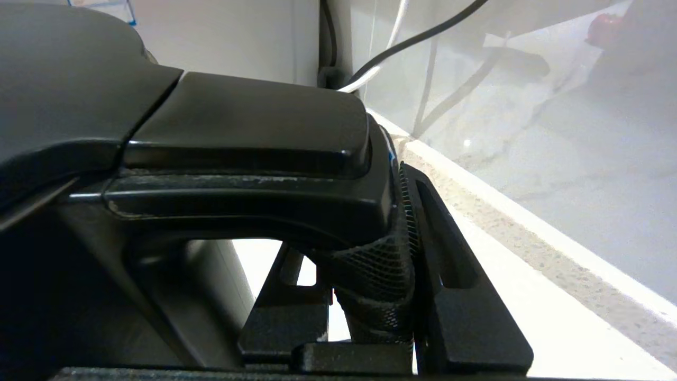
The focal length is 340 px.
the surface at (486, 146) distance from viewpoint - 36.8 centimetres
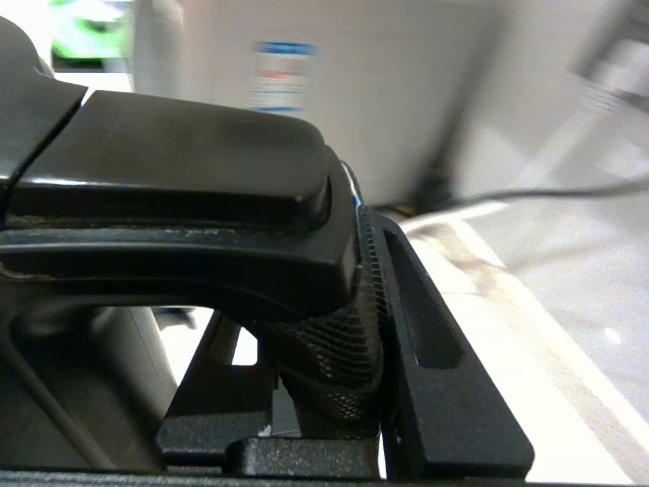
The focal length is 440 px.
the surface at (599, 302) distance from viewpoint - 46.7 centimetres
